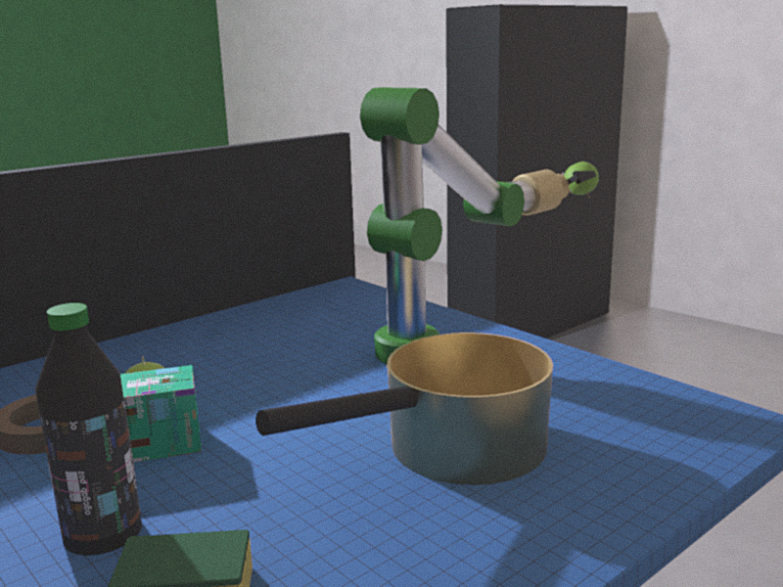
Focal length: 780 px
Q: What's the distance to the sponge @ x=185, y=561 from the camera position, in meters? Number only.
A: 0.60
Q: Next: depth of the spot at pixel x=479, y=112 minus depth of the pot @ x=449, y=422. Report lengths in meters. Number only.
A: 1.75
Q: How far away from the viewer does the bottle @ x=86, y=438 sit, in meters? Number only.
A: 0.64
